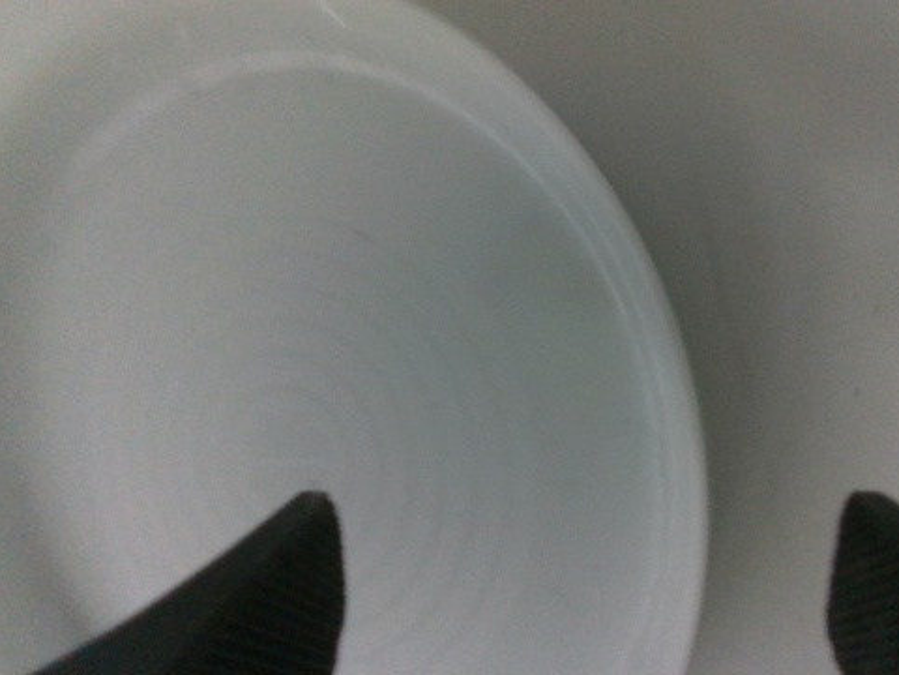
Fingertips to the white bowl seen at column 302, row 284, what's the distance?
approximately 9.8 centimeters
